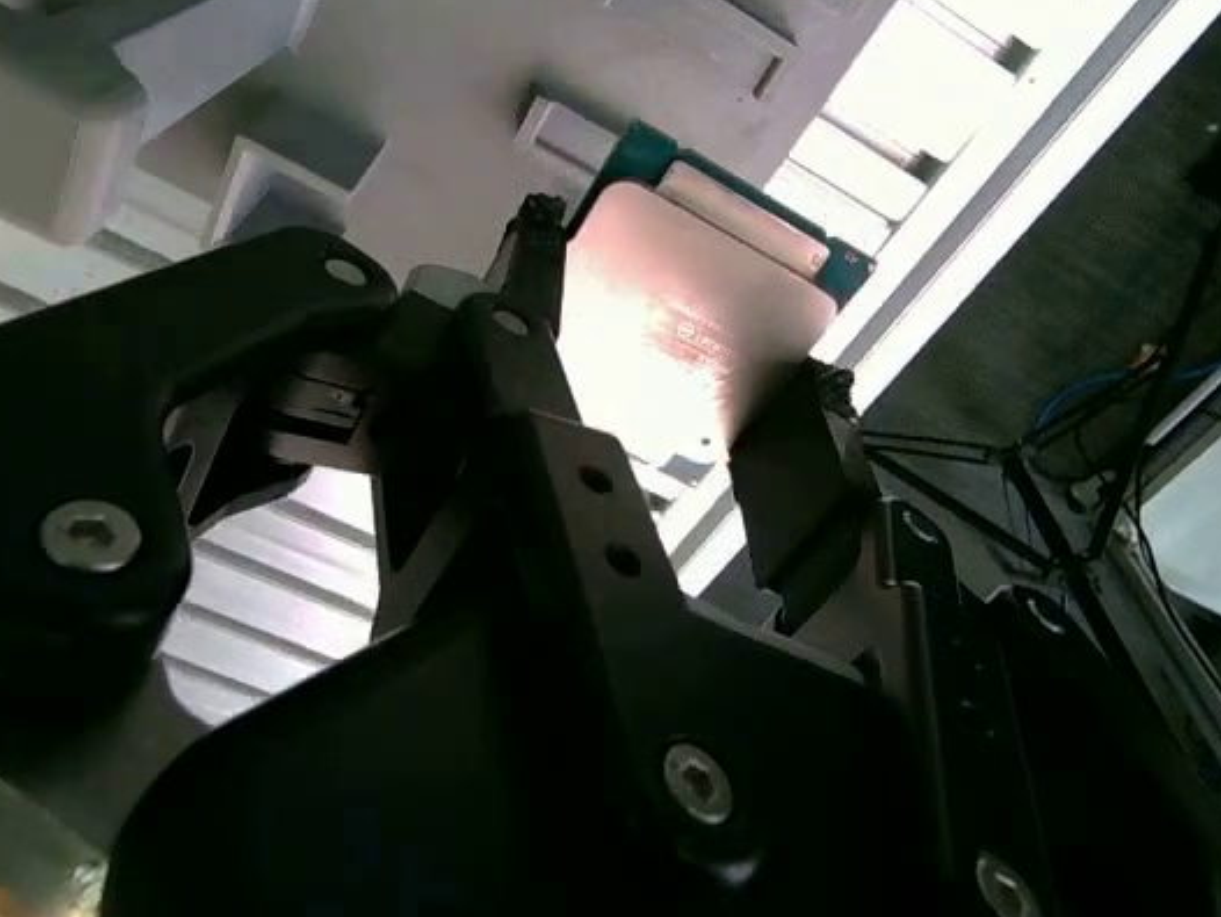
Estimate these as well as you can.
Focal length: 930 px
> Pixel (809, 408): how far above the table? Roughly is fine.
6 in
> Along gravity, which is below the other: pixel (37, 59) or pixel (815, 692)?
Pixel (37, 59)
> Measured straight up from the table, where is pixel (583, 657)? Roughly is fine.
9 in
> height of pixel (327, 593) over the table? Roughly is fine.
0 in
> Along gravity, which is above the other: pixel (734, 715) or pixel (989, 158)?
Pixel (734, 715)
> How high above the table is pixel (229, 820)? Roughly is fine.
10 in
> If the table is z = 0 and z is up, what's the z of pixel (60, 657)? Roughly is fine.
9 in
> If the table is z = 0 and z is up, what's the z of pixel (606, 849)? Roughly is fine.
10 in
